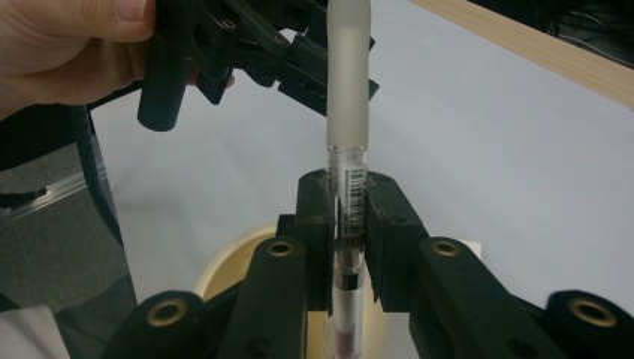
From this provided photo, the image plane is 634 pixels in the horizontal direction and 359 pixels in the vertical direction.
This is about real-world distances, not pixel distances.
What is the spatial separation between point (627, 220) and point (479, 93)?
18.2 cm

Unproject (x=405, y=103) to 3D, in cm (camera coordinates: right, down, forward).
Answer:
(10.3, -8.6, 37.2)

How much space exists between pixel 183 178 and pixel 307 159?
0.133 meters

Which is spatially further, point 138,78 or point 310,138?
point 310,138

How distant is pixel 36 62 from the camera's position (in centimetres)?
15.1

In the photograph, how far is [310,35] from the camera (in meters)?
0.195

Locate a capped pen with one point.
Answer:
(349,150)

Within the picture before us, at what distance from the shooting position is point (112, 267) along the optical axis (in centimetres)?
101.1

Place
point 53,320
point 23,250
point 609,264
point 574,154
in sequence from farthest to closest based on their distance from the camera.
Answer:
point 23,250 → point 53,320 → point 574,154 → point 609,264

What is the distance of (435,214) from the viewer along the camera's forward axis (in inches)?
11.16

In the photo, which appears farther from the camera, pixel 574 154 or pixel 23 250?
pixel 23 250

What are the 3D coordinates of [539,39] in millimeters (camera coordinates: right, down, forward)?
(308, -193, 446)

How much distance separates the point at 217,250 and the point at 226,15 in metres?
0.211

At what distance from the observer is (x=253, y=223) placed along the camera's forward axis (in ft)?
0.983

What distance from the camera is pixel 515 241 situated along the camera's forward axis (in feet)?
0.854

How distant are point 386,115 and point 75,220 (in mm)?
1218

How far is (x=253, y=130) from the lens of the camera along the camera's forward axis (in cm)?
37.4

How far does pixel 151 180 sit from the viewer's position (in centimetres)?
34.5
